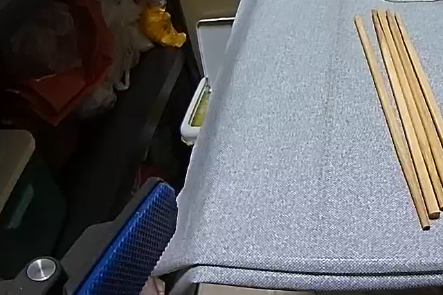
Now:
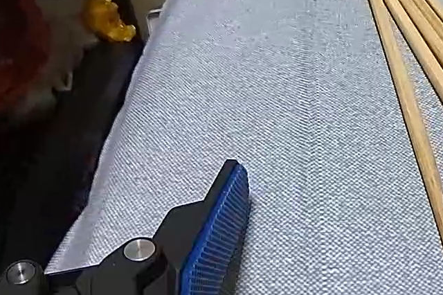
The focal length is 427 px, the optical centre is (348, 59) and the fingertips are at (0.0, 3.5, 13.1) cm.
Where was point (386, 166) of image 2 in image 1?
[365, 171]
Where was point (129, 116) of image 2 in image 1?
[219, 134]
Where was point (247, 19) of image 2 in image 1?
[292, 71]
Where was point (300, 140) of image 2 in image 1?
[321, 154]
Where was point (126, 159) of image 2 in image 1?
[222, 160]
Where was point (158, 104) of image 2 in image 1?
[239, 129]
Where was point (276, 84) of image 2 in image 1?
[309, 119]
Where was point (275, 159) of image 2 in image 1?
[306, 163]
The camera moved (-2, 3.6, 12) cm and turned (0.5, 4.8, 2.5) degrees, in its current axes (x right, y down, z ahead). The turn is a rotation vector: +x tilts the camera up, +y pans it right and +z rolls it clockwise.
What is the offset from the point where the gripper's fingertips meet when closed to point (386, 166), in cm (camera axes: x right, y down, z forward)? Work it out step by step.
Same point in image 1: (365, 171)
Lens distortion: small
With the camera's turn undone = (365, 171) rotated by (-0.5, -4.8, -2.5) degrees = (334, 175)
Shift in x = 334 - 386 = -52 px
Pixels from centre = 334 - 348 = -14 px
Depth = (focal length × move right - pixels from centre × move ahead) / shift = (427 × (-2) - (-14) × 12) / (-52) = (-854 - (-168)) / (-52) = -686 / (-52) = 13.2 cm
Right of the camera = (x - centre x) × depth / focal length = (386 - 348) × 13.2 / 427 = 1.2 cm
Down from the camera = (y - centre y) × depth / focal length = (166 - 59) × 13.2 / 427 = 3.3 cm
From the fingertips = (right, down, depth) - fingertips = (1.2, 3.3, 13.2) - (0.0, 3.5, 13.1) = (1.2, -0.2, 0.1) cm
Would the fingertips close on that exact spot? yes
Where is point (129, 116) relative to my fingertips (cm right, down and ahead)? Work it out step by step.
Same point in image 1: (219, 134)
Lens distortion: too large to triangulate
Estimated depth ≈ 16.2 cm
Right of the camera ≈ -9.2 cm
Down from the camera ≈ 2.4 cm
From the fingertips = (right, down, depth) - fingertips = (-9.2, 2.4, 16.2) - (0.0, 3.5, 13.1) = (-9.2, -1.1, 3.1) cm
Would the fingertips close on that exact spot? no
